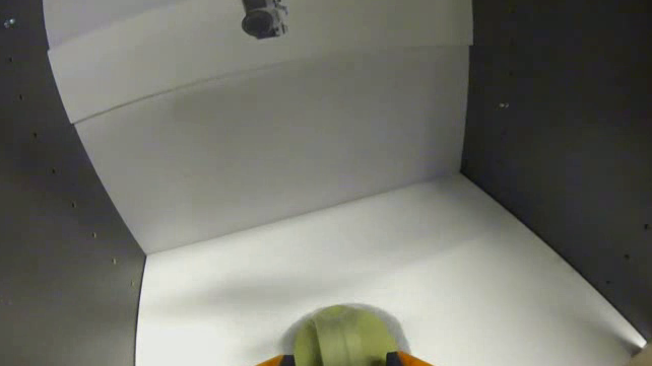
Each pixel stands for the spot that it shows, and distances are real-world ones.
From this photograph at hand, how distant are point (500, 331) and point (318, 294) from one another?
0.14 meters

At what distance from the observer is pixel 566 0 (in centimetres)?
14.3

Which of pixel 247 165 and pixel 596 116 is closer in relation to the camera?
pixel 596 116

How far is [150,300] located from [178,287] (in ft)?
0.10

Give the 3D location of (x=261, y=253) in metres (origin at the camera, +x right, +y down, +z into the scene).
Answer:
(-0.058, 0.072, 0.281)

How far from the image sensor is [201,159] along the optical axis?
26.0 cm

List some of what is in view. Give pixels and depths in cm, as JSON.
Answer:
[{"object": "white cabinet floor", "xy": [419, 260], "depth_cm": 25.0}]

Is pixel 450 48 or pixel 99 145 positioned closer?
pixel 99 145

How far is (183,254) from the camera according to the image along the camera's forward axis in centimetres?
28.9

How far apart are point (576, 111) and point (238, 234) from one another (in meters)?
0.32

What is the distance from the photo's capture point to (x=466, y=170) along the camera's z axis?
0.34 m

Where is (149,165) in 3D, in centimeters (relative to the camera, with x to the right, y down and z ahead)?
(-14.9, -1.9, 24.7)

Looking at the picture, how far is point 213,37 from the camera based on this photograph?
8.33 inches

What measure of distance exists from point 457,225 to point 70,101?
36.0 centimetres

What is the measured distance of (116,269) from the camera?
219 mm

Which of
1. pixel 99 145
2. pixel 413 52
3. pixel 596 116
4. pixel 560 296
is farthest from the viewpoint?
pixel 413 52

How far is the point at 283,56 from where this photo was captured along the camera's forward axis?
9.30 inches

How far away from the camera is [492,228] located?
26.9 cm
